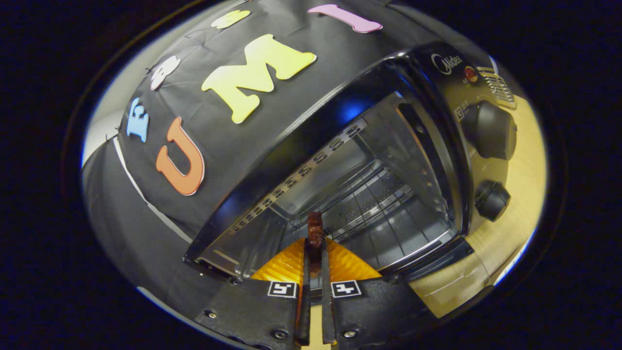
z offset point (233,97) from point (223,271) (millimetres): 237
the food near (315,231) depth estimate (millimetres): 126
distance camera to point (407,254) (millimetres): 117
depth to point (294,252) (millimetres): 108
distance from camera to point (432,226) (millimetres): 124
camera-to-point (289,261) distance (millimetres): 94
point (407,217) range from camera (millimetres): 166
